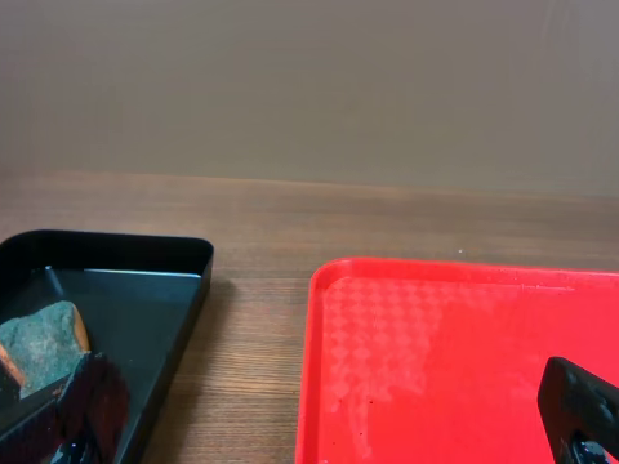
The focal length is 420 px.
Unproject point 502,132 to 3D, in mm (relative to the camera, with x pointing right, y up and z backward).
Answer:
(272, 141, -575)

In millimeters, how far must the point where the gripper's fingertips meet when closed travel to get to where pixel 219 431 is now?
206

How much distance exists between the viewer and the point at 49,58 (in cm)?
55.1

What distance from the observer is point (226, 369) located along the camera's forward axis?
0.312m

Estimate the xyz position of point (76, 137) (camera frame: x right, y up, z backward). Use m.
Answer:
(-0.327, 0.133, -0.604)

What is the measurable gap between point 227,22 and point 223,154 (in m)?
0.172

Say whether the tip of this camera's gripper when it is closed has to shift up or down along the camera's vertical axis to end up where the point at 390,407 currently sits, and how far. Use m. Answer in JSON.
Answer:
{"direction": "down", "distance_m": 0.087}

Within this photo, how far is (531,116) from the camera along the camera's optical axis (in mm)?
562

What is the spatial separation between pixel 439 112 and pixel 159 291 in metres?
0.422

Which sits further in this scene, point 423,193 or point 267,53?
point 423,193

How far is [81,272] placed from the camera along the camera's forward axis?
1.324 ft

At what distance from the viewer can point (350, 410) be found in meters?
0.280

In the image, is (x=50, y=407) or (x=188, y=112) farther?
(x=188, y=112)

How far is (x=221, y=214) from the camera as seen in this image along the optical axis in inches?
20.58

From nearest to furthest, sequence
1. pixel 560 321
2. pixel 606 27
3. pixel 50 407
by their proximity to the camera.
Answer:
pixel 50 407
pixel 560 321
pixel 606 27

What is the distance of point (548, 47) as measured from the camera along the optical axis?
51.6cm

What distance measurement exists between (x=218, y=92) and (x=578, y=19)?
46.6cm

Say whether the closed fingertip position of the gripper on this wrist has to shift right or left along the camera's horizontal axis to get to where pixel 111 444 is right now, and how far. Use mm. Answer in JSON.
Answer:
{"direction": "left", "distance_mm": 48}

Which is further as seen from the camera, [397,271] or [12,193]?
[12,193]

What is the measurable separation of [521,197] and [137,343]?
0.539m

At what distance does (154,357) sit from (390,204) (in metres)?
0.360

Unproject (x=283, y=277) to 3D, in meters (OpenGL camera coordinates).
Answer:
(-0.025, -0.045, -0.414)

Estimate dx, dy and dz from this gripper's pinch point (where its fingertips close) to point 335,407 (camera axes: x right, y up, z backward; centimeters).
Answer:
(1.4, -8.5, -18.7)

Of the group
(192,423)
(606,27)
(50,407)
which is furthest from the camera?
(606,27)

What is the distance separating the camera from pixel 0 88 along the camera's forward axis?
22.54 inches

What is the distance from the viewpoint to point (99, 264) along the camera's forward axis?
1.324 feet

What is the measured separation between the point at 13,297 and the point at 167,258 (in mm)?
128
